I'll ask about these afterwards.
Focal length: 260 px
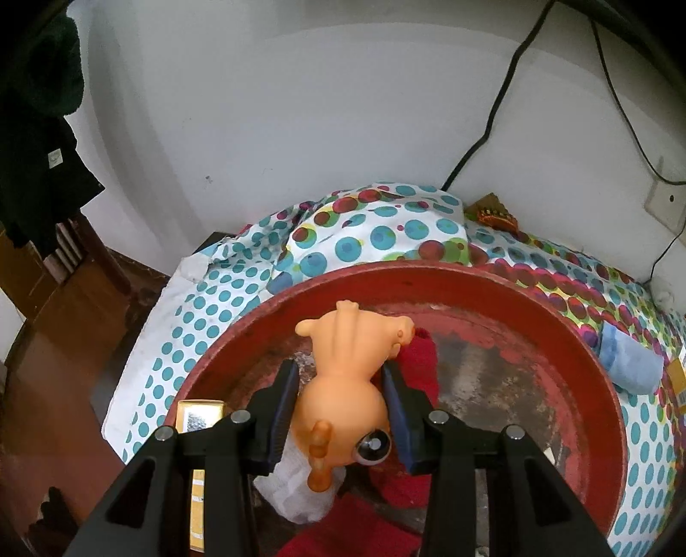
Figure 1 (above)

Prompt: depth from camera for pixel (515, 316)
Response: About 18.2 cm

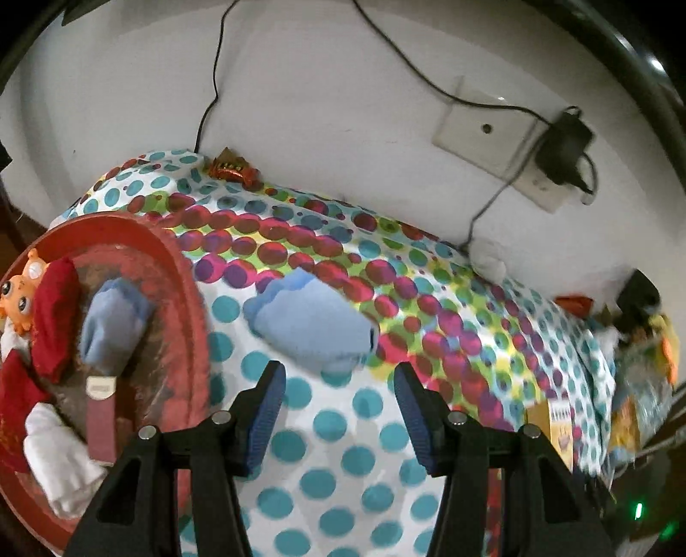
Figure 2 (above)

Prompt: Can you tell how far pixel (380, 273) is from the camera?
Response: About 26.3 cm

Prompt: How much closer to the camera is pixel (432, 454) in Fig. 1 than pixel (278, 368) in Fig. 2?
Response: 4.4 cm

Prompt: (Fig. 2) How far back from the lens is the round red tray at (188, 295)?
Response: About 16.2 cm

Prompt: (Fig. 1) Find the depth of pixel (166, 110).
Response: About 34.6 cm

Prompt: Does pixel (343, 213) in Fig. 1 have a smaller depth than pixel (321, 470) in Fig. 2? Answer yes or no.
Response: No

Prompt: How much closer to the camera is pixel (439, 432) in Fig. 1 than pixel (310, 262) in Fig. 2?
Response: 18.4 cm

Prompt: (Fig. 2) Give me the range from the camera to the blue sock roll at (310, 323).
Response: About 17.4 cm

